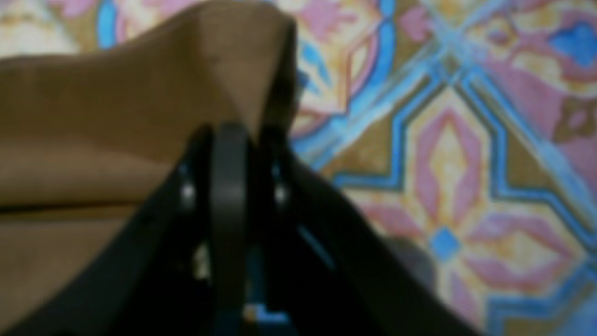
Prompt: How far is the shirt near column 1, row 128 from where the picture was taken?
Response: 11.5 cm

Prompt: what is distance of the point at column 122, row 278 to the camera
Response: 6.6 cm

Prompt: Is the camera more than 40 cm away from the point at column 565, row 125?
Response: No

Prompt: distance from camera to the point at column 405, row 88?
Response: 15.8 cm

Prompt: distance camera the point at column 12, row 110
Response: 11.5 cm

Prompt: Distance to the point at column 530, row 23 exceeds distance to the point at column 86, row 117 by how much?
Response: 5.4 cm

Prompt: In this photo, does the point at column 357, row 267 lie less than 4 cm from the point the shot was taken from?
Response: No

